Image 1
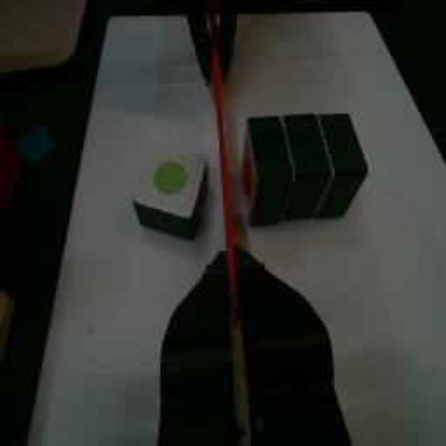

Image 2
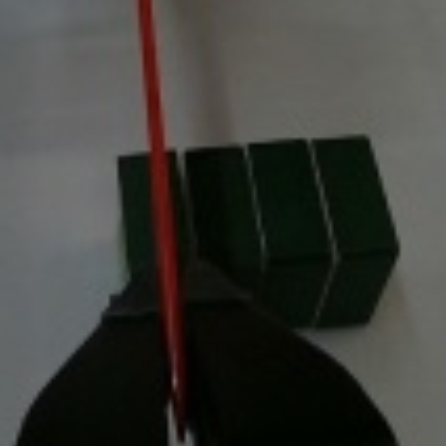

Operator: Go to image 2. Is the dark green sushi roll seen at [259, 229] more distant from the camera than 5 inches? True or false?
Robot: True
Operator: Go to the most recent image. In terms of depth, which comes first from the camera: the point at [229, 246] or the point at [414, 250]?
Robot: The point at [229, 246]
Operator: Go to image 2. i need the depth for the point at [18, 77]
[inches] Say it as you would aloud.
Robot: Eleven inches
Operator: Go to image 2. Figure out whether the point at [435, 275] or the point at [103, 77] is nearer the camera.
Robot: The point at [435, 275]
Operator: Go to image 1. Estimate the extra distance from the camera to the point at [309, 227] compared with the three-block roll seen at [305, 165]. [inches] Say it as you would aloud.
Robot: One inch
